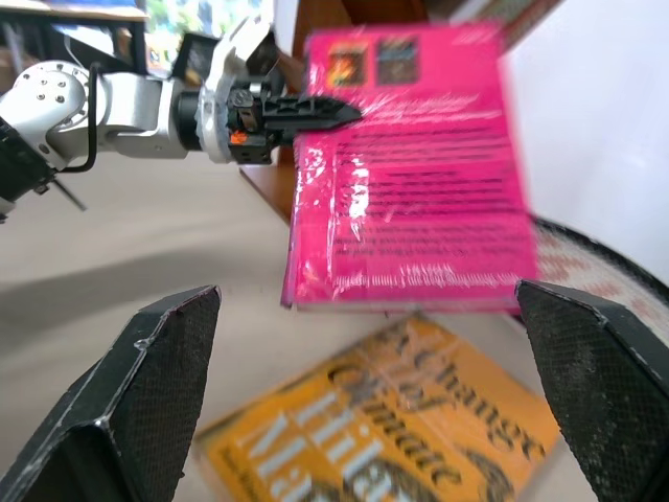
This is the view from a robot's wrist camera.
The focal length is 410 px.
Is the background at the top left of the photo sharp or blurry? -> The background at the top left is blurry.
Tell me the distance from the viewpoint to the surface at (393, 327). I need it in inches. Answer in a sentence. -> The surface at (393, 327) sits about 14.9 in away.
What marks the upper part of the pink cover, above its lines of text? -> Two small square pictures sit side by side there.
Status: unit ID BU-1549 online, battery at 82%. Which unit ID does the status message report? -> The unit ID is BU-1549.
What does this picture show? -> A robot arm grips a bright pink book above an orange-yellow book lying on a pale surface, with the dark fingers of another gripper in the foreground.
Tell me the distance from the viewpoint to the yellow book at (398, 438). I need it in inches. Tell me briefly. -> Roughly 11.1 in from the viewpoint.
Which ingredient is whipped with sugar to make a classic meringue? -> Egg whites
